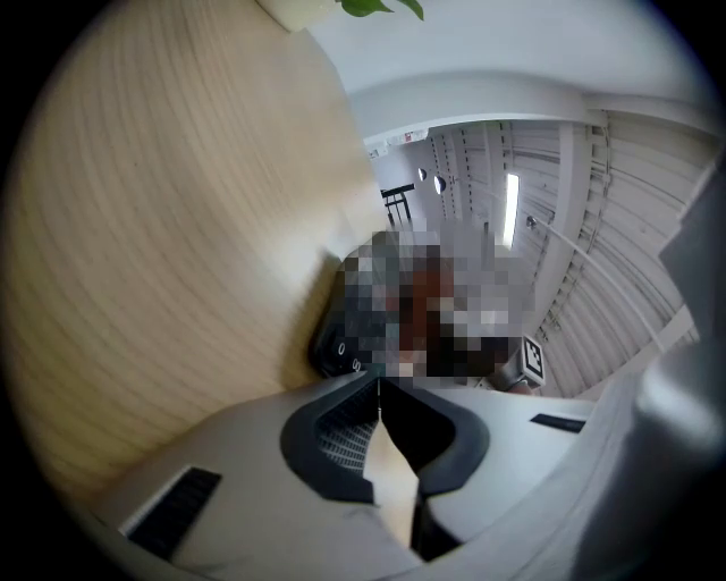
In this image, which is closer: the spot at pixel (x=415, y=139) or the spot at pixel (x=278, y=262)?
the spot at pixel (x=278, y=262)
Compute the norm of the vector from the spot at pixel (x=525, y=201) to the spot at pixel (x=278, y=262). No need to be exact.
145 inches
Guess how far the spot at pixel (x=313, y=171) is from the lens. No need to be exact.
5 inches
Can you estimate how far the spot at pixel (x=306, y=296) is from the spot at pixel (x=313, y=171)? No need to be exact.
5 inches
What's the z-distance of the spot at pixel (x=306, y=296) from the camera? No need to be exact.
4 inches
